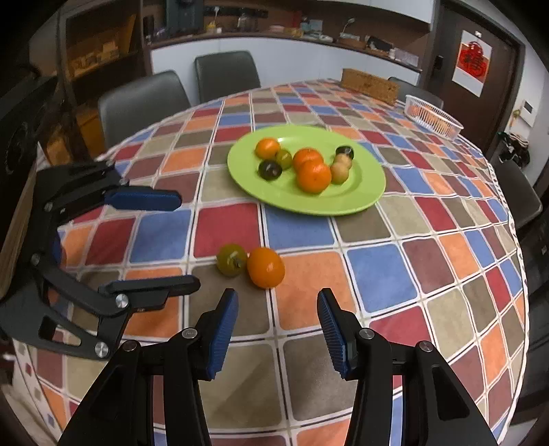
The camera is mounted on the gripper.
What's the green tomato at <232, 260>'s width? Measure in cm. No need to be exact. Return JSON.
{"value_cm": 3}
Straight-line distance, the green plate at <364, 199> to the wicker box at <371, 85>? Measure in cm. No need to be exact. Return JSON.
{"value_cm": 77}
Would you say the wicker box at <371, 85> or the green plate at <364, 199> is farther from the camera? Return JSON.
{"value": "wicker box"}
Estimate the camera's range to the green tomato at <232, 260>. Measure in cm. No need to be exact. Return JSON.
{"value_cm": 17}
